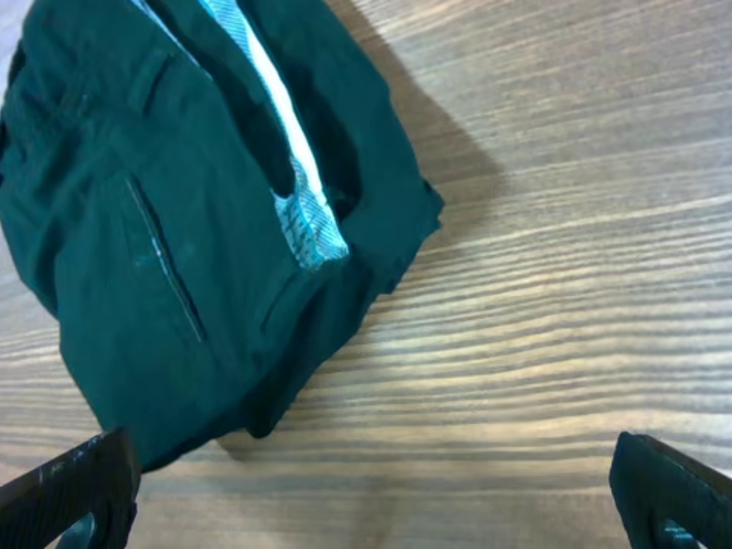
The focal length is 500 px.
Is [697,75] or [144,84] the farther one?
[144,84]

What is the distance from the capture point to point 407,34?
10.67 inches

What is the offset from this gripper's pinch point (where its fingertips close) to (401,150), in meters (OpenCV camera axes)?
(0.016, -0.101, 0.168)

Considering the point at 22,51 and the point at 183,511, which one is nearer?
the point at 22,51

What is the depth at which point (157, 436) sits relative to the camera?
1.001 ft

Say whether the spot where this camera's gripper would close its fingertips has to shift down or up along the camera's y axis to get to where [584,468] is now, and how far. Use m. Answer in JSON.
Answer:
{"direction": "down", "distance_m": 0.072}

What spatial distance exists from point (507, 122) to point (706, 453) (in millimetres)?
197

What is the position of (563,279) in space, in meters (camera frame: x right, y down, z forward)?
(0.104, 0.003, 0.257)

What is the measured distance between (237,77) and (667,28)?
21.9 cm

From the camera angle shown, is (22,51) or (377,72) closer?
(377,72)

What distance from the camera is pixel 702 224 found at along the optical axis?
227 millimetres

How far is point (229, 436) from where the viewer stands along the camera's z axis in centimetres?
36.8

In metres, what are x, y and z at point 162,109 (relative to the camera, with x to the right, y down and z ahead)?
(-0.119, -0.097, 0.293)

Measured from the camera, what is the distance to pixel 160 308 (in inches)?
11.84

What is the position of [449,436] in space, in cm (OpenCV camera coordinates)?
(5.0, 9.8, 29.6)

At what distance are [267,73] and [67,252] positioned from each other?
0.185 metres

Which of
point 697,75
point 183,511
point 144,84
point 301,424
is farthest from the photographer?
point 183,511

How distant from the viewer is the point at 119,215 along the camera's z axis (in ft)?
1.035

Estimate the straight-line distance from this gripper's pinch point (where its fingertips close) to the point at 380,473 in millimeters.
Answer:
244

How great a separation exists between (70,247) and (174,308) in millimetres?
100

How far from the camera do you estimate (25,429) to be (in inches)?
18.54

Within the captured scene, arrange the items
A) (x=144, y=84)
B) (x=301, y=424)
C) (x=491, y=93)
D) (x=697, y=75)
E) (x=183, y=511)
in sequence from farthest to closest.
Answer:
(x=183, y=511)
(x=301, y=424)
(x=144, y=84)
(x=491, y=93)
(x=697, y=75)

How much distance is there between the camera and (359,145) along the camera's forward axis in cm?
26.6

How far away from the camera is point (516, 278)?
267 millimetres

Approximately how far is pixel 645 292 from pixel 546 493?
0.127 meters

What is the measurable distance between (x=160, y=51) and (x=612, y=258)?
27.3 centimetres

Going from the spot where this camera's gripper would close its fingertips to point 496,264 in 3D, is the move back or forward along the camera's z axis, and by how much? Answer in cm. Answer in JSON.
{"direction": "forward", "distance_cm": 17.5}
